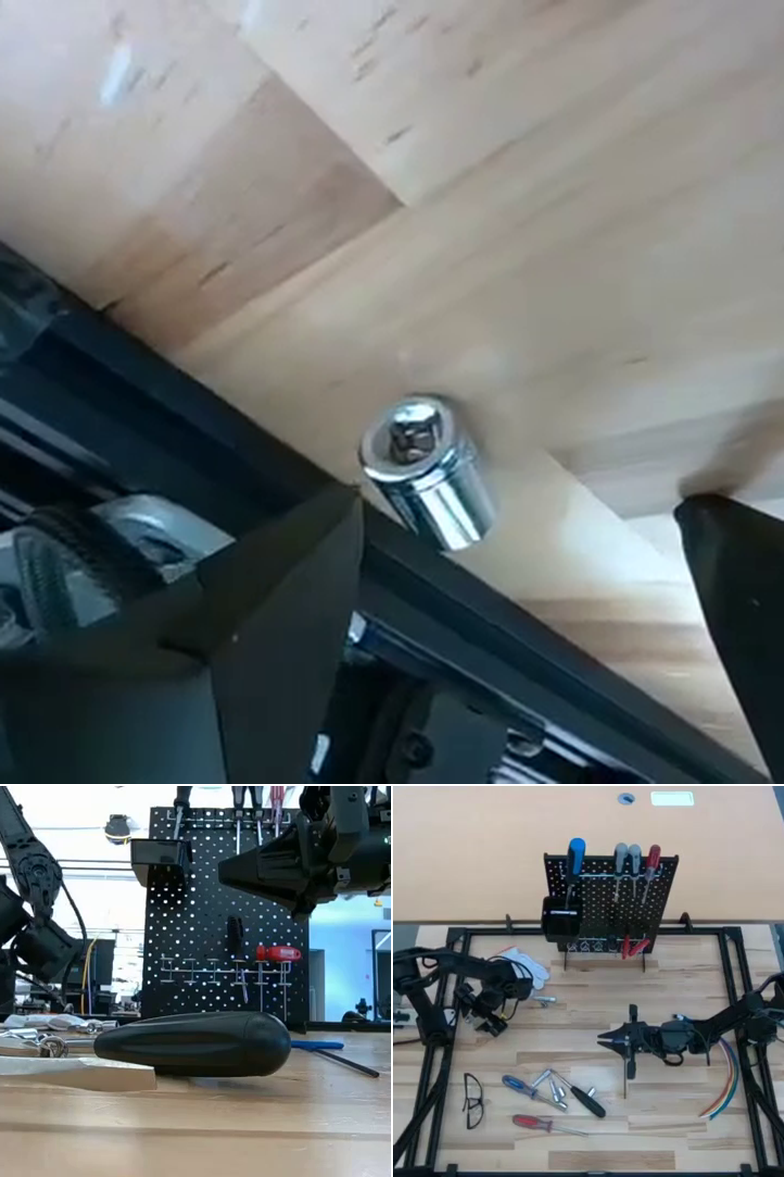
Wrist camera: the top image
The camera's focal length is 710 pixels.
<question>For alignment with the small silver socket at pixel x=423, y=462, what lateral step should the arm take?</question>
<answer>1.5 cm left</answer>
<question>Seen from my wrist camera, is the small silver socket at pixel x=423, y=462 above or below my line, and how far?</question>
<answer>1.5 cm up</answer>
